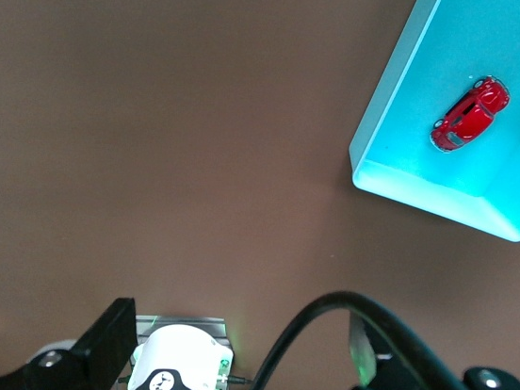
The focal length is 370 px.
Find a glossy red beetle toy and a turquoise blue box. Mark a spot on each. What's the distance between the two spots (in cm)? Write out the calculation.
Glossy red beetle toy: at (471, 114), depth: about 47.4 cm
Turquoise blue box: at (490, 15), depth: about 45.4 cm
Difference across the image: about 12.2 cm
Depth difference = 47.4 - 45.4 = 2.0 cm
Distance = sqrt(difference across the image^2 + depth difference^2) = sqrt(12.2^2 + 2.0^2) = 12.4 cm
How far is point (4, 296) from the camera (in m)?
0.625
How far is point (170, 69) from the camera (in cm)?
47.1
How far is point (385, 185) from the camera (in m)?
0.473
